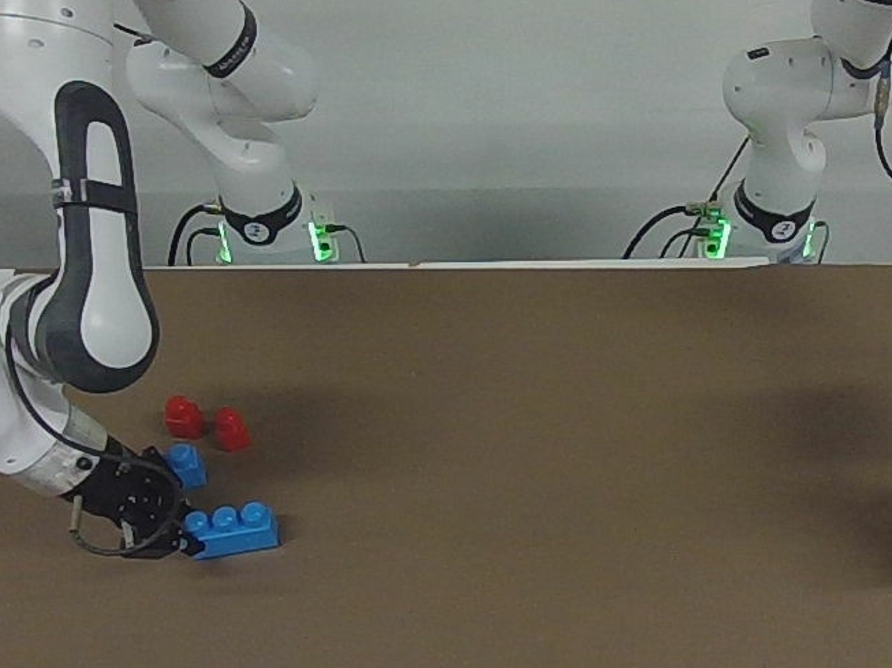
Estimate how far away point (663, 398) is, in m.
1.107
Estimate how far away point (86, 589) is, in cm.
93.8
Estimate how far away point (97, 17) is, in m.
0.730
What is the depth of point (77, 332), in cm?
68.8
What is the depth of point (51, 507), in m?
0.995
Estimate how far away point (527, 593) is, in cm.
94.2
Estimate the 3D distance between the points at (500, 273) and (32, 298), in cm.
66.3
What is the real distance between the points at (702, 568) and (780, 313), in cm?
43.2
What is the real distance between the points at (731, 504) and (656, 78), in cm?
104.9
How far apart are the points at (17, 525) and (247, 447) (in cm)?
27.1
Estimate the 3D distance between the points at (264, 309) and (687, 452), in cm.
62.3
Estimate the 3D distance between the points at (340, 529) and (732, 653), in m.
0.467
